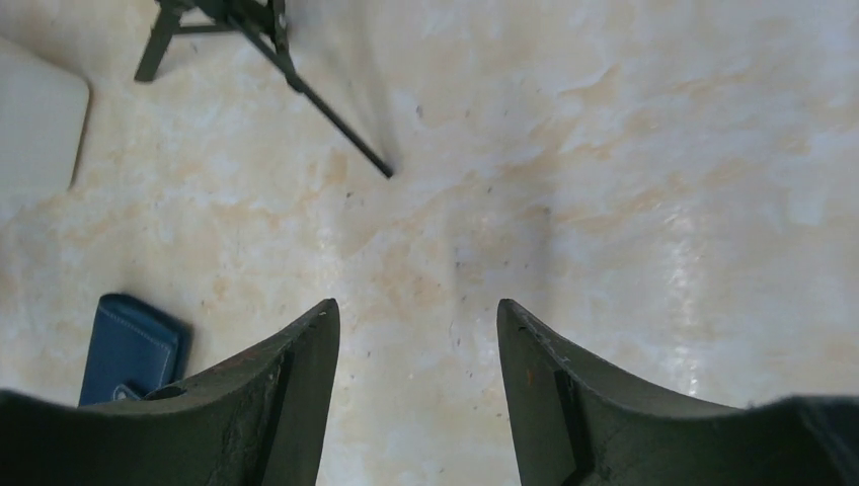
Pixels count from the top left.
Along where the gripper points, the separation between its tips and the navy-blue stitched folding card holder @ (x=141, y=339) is 5.5 cm.
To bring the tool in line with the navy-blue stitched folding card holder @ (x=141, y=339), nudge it left.
